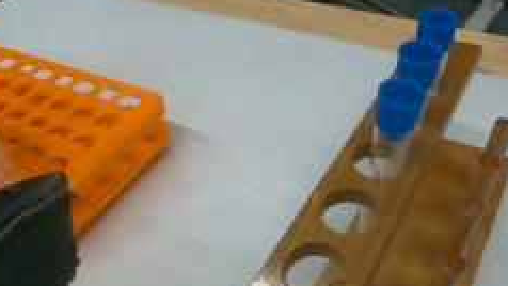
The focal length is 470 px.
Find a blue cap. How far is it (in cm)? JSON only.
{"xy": [400, 92], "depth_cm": 16.6}
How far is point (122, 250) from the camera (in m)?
0.284
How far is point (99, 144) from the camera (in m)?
0.282
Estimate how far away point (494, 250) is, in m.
0.253
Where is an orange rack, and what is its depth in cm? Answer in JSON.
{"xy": [77, 124], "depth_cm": 29.9}
